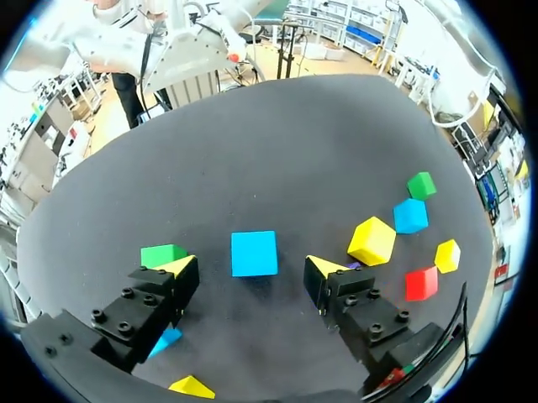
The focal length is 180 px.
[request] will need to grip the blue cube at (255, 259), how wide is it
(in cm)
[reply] Approx. 2.9 cm
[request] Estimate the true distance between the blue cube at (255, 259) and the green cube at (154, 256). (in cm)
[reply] Approx. 7.3 cm
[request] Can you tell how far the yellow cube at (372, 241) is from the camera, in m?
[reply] Approx. 0.116 m
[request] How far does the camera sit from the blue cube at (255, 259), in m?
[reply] Approx. 0.111 m
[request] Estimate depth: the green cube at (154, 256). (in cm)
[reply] Approx. 10.7 cm
